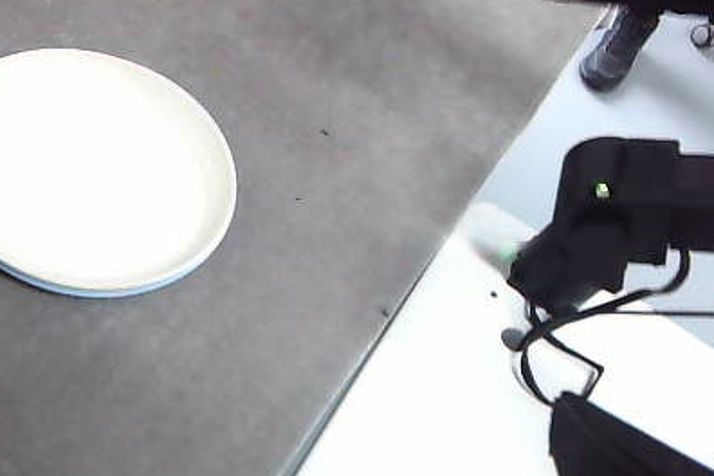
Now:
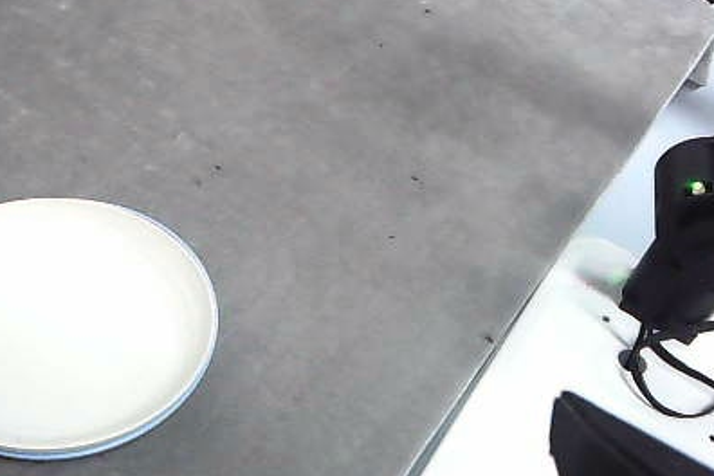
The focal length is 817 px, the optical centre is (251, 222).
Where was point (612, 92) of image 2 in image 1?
[523, 43]
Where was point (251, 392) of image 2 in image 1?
[148, 369]
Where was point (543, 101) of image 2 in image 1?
[457, 49]
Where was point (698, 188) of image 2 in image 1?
[602, 190]
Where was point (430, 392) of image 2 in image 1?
[324, 369]
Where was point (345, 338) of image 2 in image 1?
[245, 310]
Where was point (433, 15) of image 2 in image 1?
out of view
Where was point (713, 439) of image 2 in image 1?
hidden
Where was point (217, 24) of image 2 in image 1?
out of view
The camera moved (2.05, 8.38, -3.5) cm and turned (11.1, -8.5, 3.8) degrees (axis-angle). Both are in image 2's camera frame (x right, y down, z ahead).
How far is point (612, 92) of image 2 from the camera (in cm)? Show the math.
Same point in image 1: (523, 43)
Lens distortion: small
With the camera's turn undone = (523, 43) rotated by (-11.1, 8.5, -3.8) degrees = (649, 176)
Shift in y = 176 − 92 = 84 px
Pixels from centre = 176 − 222 = -46 px
Depth = (focal length × move down − pixels from centre × move ahead) ÷ shift = (817 × 8.38 − (-46) × (-3.5)) ÷ 84 = (6846.46 − 161) ÷ 84 = 6685.46 ÷ 84 = 79.6 cm
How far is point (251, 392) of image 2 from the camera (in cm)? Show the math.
Same point in image 1: (148, 369)
Lens distortion: small
With the camera's turn undone = (148, 369) rotated by (-11.1, 8.5, -3.8) degrees = (284, 542)
Shift in y = 542 − 392 = 150 px
Pixels from centre = 542 − 222 = 320 px
Depth = (focal length × move down − pixels from centre × move ahead) ÷ shift = (817 × 8.38 − 320 × (-3.5)) ÷ 150 = (6846.46 − (-1120)) ÷ 150 = 7966.46 ÷ 150 = 53.1 cm
